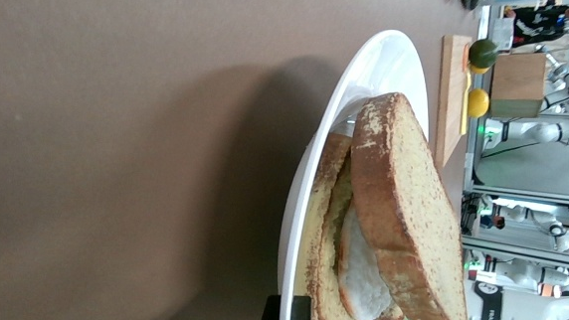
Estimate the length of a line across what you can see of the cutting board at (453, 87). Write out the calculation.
Real size ≈ 23.3 cm
Endpoints: (448, 159), (457, 36)
Size in the image = √((457 - 448)² + (159 - 36)²) = 123 px
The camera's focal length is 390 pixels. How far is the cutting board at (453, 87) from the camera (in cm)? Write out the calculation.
Distance from the camera = focal length × real size / size in the image = 390 × 23.3 / 123 = 73.9 cm
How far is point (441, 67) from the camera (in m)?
0.661
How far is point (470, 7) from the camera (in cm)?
86.3
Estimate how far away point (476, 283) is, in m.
0.813
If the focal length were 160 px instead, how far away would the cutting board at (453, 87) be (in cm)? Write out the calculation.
Distance from the camera = focal length × real size / size in the image = 160 × 23.3 / 123 = 30.3 cm
